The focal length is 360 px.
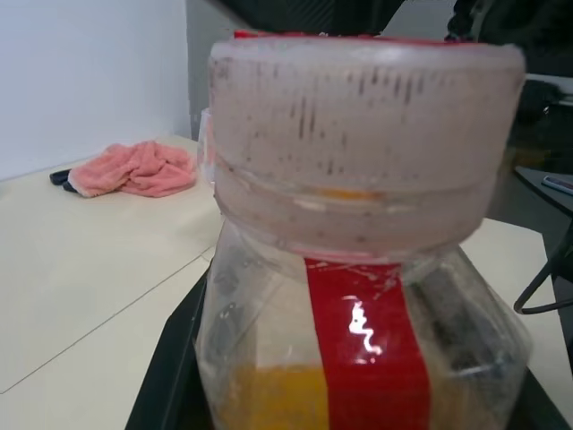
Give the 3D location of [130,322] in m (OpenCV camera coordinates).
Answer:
(-0.144, 0.098, 0.325)

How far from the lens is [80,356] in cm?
28.9

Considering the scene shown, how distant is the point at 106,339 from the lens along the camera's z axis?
30.6 centimetres

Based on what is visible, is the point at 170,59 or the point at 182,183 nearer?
the point at 182,183

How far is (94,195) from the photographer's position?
535 mm

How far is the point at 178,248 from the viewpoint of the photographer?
17.11 inches

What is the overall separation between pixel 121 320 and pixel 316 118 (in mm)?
333

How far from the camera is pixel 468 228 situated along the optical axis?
0.246ft

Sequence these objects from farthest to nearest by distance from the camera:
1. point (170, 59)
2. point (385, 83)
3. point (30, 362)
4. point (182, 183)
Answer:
point (170, 59) → point (182, 183) → point (30, 362) → point (385, 83)

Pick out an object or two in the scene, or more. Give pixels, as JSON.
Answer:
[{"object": "bottle", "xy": [358, 296]}]

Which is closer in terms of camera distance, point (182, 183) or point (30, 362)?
point (30, 362)

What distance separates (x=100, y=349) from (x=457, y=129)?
0.33 metres

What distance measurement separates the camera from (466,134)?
0.199ft

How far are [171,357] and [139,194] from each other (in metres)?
0.54

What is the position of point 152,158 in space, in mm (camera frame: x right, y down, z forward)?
(-216, -94, 571)

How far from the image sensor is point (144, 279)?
14.88 inches

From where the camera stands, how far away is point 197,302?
0.228ft
